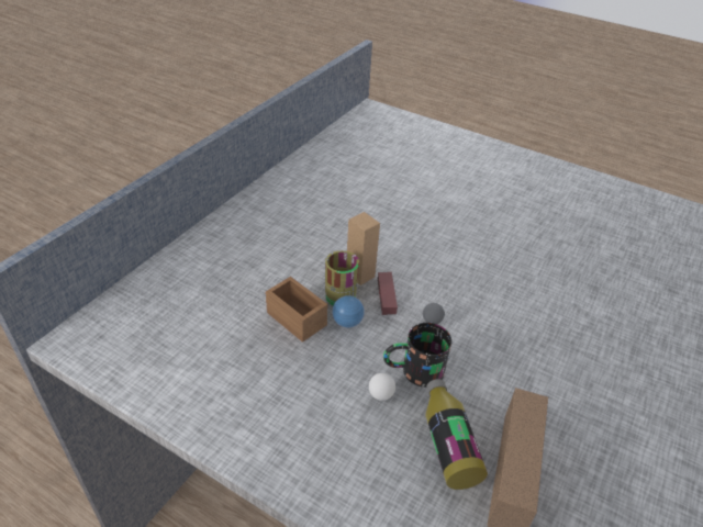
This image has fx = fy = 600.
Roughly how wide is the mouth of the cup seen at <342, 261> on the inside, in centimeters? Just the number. 5.3
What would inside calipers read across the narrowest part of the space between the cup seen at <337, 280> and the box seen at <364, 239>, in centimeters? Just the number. 2.0
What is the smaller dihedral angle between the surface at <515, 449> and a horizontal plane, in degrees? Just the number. 0
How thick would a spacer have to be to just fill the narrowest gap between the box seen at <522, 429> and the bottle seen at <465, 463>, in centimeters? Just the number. 1.4
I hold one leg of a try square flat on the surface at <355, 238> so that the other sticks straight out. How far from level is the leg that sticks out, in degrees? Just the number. 0
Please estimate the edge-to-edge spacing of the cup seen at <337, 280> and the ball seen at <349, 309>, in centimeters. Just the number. 0.8
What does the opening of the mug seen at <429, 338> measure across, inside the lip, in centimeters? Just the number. 6.8
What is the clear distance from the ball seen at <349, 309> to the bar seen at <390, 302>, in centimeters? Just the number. 3.9
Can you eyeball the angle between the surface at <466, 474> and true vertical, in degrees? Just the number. 0
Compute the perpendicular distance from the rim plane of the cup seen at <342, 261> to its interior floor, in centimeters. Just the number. 8.8
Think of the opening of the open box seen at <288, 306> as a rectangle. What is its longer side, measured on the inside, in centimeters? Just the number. 8.2
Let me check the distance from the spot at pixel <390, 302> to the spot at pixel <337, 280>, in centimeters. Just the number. 11.1
